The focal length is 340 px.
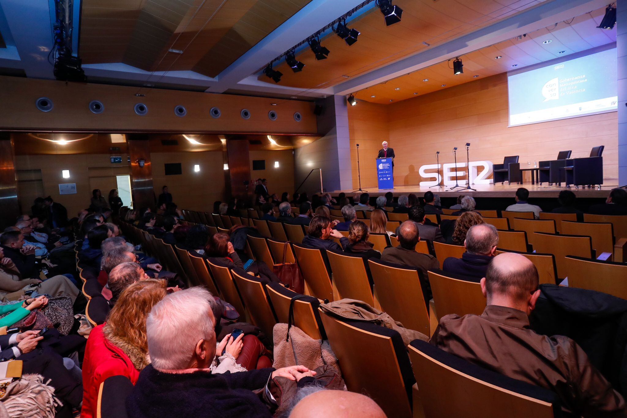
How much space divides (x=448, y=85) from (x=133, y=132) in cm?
1066

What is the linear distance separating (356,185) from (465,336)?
40.2 ft

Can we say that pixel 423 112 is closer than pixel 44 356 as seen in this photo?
No

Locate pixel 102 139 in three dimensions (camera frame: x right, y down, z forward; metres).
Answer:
(-6.11, -2.03, 9.80)

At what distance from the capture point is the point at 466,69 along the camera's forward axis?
34.4ft

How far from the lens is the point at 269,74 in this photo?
9.23 m

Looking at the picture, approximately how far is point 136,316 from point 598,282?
8.81 ft

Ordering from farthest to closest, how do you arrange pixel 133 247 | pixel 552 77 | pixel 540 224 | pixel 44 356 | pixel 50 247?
pixel 552 77 > pixel 50 247 > pixel 540 224 > pixel 133 247 > pixel 44 356

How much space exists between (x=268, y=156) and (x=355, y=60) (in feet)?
20.9

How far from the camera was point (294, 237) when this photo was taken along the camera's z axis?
5055 millimetres

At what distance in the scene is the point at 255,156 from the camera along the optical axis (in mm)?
13984

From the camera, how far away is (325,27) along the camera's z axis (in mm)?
6973

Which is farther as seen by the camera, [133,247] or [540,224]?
[540,224]

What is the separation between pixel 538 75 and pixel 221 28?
9.50 metres

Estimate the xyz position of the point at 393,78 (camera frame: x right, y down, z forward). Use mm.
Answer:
(2497, -4078, 10602)

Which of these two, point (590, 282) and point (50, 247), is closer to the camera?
point (590, 282)

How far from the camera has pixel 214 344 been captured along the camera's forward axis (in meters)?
1.20

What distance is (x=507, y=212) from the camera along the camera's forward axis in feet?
17.1

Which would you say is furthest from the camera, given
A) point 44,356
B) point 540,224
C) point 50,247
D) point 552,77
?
point 552,77

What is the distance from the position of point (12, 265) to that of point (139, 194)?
815 cm

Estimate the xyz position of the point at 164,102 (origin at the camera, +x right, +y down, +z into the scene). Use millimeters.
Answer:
(-4331, -3118, 9867)

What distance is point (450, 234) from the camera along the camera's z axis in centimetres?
421

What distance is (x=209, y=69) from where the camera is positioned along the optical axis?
346 inches
